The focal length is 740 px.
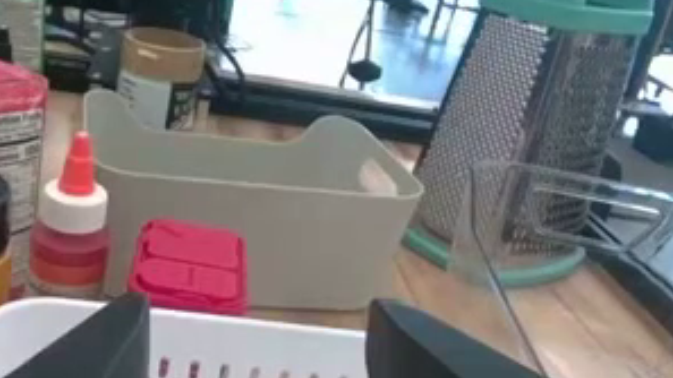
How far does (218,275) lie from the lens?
29.5cm

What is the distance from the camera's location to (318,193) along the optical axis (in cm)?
39.4

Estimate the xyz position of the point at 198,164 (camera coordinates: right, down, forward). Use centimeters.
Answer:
(-10.1, -1.8, 52.4)

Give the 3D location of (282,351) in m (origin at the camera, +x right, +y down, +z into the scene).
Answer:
(-0.020, 0.058, 0.264)

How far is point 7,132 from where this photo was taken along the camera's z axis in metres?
0.326

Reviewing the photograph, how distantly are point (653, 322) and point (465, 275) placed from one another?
130 millimetres

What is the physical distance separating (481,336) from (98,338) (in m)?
0.411

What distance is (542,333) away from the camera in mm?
494

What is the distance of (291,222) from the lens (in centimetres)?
40.2

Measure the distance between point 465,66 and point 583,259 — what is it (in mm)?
193

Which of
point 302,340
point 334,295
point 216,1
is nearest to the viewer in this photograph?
point 302,340

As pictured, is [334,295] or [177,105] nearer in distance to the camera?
[334,295]

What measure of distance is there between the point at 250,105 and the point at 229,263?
463mm

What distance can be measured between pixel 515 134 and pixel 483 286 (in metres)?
0.106

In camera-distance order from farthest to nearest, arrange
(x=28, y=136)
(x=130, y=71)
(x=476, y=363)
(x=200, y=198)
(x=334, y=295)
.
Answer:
(x=130, y=71) → (x=334, y=295) → (x=200, y=198) → (x=28, y=136) → (x=476, y=363)

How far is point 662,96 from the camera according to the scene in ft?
15.163

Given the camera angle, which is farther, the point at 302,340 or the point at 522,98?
the point at 522,98

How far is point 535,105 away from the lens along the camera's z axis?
511 millimetres

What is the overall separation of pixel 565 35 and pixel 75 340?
0.460 metres

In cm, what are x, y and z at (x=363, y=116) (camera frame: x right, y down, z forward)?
(2.5, -7.6, 79.2)

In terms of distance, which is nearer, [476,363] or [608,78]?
[476,363]

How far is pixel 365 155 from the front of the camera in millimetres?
500

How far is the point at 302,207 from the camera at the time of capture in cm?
39.7
